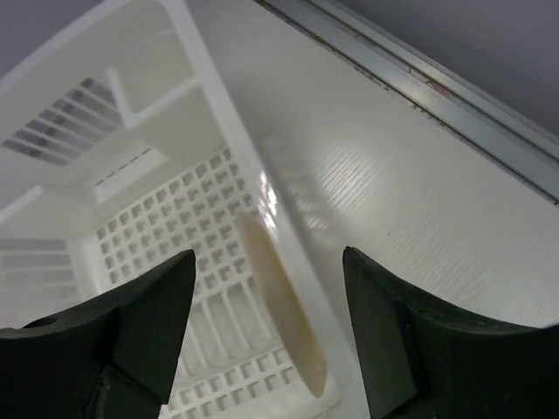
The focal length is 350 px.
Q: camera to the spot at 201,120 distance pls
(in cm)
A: 34.2 cm
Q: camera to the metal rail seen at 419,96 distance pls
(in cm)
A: 34.5 cm
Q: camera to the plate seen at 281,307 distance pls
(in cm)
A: 21.9 cm
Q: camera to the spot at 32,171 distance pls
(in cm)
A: 35.6 cm
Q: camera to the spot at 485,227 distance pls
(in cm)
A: 30.7 cm
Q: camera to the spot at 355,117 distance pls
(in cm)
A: 36.0 cm
